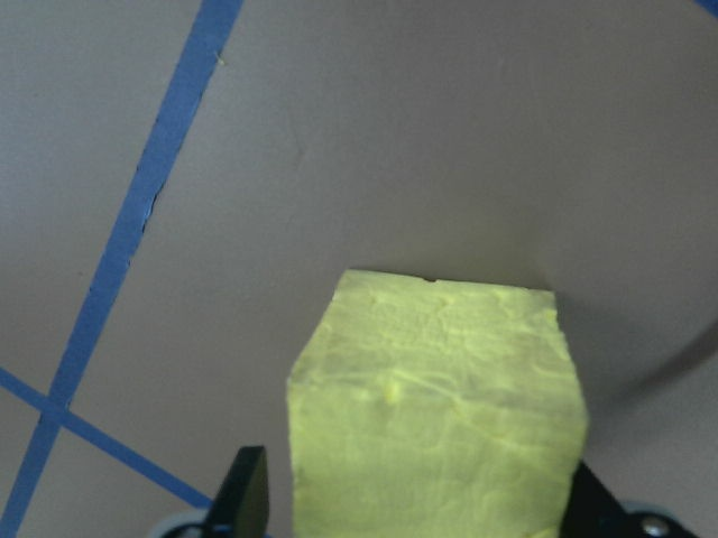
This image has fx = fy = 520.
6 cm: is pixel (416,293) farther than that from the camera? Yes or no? yes
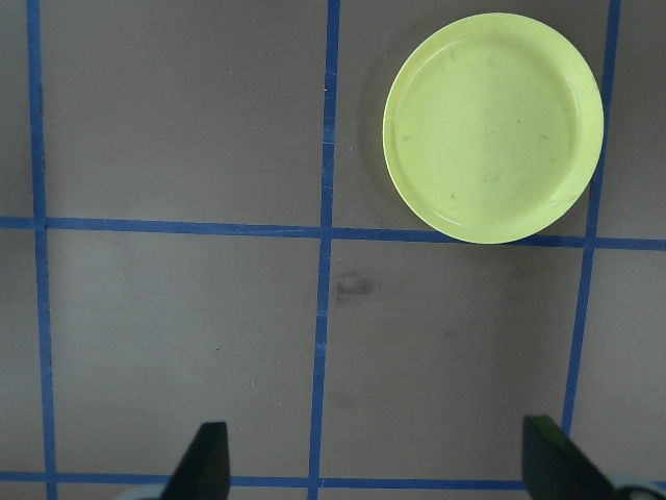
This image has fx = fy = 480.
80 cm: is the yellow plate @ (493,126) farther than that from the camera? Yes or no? no
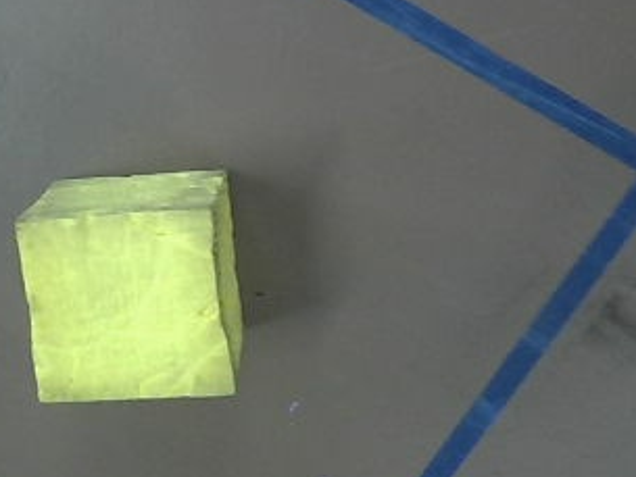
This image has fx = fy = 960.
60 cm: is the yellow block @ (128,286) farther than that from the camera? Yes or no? no
